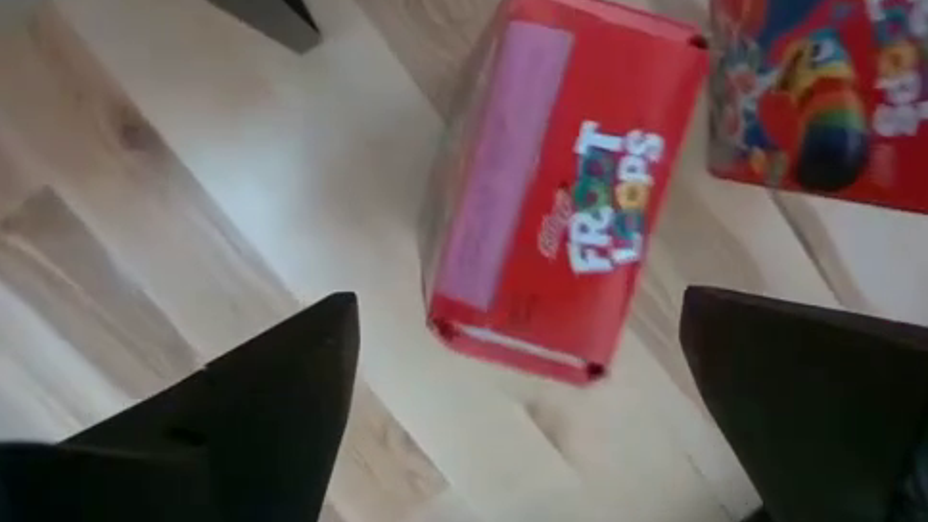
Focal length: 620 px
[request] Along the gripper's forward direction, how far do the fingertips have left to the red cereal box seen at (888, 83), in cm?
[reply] 6.7
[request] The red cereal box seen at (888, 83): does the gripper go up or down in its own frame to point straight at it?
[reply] up
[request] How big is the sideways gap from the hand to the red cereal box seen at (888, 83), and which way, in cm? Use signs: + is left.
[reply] -10.2
